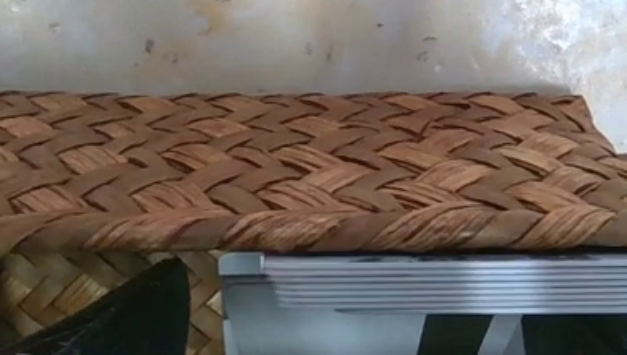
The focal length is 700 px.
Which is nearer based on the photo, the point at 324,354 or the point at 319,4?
the point at 319,4

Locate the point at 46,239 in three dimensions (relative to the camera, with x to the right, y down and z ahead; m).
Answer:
(-0.034, 0.008, 0.092)

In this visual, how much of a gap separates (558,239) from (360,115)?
6.1 cm

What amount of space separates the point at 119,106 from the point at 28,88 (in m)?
0.028

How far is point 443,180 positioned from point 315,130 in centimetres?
3.4

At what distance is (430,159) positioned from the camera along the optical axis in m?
0.113

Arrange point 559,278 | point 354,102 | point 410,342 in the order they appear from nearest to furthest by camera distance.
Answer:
point 559,278
point 354,102
point 410,342

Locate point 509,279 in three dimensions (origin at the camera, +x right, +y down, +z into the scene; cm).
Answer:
(2.4, 1.3, 8.5)

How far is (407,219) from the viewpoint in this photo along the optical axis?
0.090 metres

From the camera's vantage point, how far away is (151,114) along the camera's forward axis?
145 mm

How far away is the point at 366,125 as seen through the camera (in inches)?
5.26

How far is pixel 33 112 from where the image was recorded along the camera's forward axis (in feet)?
0.475

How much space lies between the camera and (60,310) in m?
0.184

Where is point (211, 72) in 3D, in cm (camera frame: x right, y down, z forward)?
(-2.3, -2.4, 16.1)

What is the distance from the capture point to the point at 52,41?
0.527 ft

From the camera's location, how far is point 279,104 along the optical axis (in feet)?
0.495

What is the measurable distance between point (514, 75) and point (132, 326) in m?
0.100

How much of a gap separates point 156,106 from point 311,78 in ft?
0.115

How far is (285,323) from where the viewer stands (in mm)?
175

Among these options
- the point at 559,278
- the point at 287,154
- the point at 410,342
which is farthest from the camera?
the point at 410,342

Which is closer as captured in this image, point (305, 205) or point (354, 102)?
point (305, 205)

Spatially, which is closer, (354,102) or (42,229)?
(42,229)

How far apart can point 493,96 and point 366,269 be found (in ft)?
0.272
